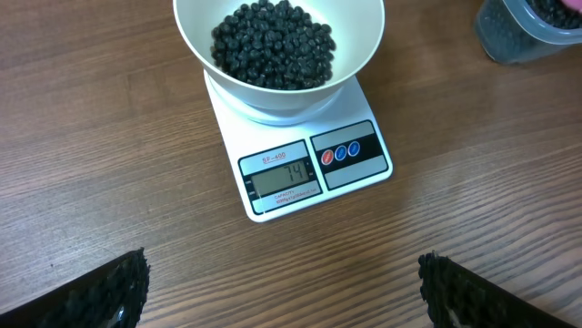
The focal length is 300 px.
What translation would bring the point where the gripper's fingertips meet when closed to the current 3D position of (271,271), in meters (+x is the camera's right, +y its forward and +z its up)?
(-0.018, 0.177, -0.065)

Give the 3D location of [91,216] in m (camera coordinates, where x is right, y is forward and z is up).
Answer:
(-0.184, 0.269, -0.047)

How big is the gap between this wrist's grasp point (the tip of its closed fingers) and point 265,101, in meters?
0.162

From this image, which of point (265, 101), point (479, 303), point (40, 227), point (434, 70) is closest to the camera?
point (479, 303)

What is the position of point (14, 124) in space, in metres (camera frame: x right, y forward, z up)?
(-0.271, 0.285, 0.039)

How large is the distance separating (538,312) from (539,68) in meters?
0.440

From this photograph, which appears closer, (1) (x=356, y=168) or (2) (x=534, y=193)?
(1) (x=356, y=168)

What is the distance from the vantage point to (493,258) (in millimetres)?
298

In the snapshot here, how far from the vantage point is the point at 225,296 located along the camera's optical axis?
262 millimetres

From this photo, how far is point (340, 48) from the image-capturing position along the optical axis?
0.297 meters

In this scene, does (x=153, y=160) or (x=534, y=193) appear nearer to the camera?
(x=153, y=160)

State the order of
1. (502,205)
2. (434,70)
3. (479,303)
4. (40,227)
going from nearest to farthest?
(479,303) → (40,227) → (502,205) → (434,70)

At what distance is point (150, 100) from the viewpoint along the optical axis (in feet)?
1.007

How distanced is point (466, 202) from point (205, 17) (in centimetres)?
32.0

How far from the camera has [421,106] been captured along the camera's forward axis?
340 millimetres

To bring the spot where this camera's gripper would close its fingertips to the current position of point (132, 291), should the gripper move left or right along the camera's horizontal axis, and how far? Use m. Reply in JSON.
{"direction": "left", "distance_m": 0.046}

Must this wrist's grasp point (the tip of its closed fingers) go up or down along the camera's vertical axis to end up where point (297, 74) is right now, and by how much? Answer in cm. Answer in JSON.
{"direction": "up", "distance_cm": 11.7}

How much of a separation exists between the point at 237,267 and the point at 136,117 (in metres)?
0.182

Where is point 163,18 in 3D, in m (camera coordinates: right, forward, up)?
(-0.148, 0.337, 0.168)

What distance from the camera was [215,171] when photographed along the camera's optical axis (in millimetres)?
293

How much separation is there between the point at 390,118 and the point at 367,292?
0.604 feet

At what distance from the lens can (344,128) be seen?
0.296m

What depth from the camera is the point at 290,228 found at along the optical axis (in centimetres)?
28.4

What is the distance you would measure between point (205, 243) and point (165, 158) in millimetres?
94

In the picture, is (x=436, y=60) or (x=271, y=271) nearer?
(x=271, y=271)

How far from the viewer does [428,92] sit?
0.346m

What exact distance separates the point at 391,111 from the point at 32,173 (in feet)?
1.205
